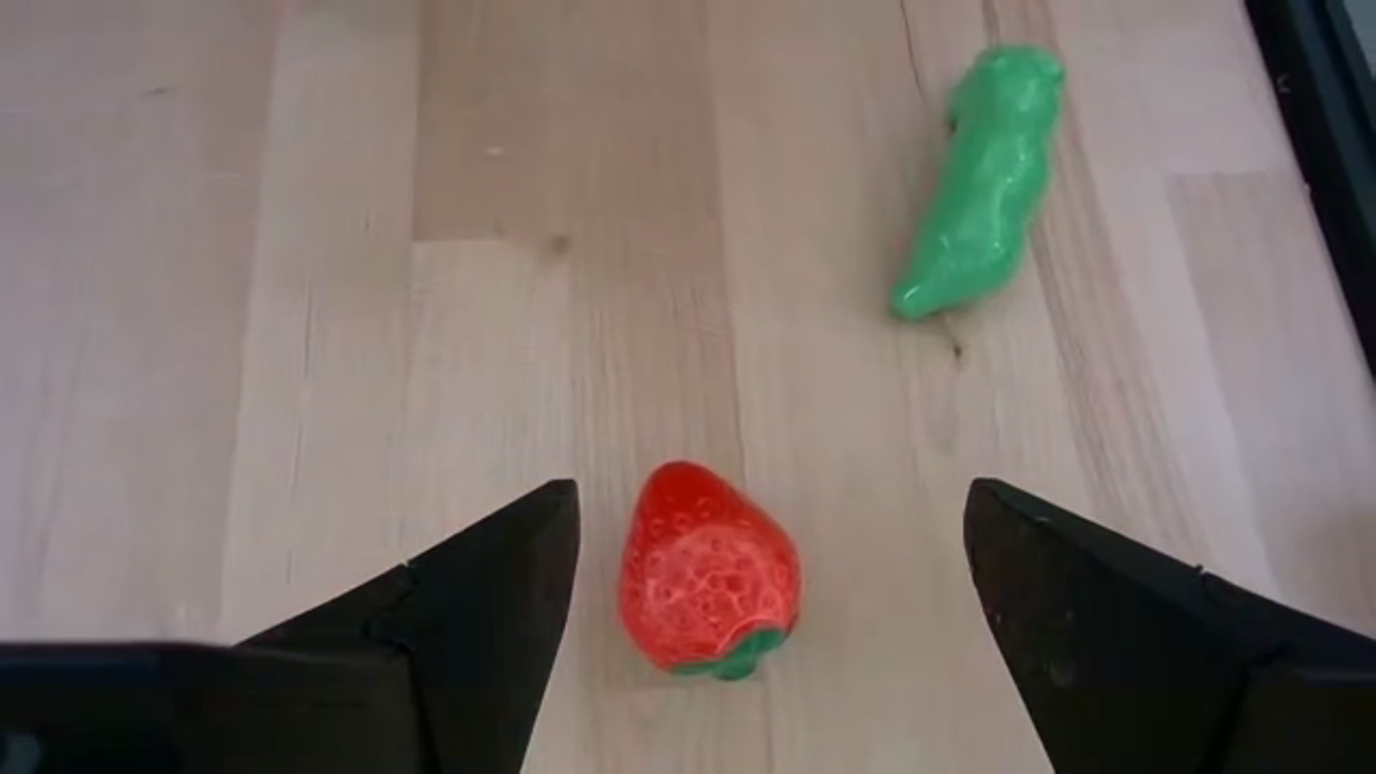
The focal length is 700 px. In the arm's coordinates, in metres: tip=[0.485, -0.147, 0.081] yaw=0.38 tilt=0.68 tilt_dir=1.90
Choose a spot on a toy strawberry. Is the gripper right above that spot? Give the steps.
Toy strawberry: pixel (708, 568)
Going straight down, the gripper lands at: (736, 545)
Offset right in the picture: about -0.006 m
Offset up in the picture: about -0.005 m
Picture right, in the arm's axes = (cos(yaw), sin(yaw)) = (cos(0.38), sin(0.38)) = (0.929, 0.371)
Picture up, in the arm's axes = (-sin(yaw), cos(yaw)) = (-0.371, 0.929)
Move = offset right * picture right + offset up * picture up = -0.006 * (0.929, 0.371) + (-0.005) * (-0.371, 0.929) = (-0.004, -0.007) m
Goal = tip + move = (0.485, -0.147) + (-0.004, -0.007) = (0.481, -0.154) m
Length of the move = sqrt((-0.004)^2 + (-0.007)^2) = 0.008 m
Lined up (within 0.02 m)? 0.008 < 0.02, so yes
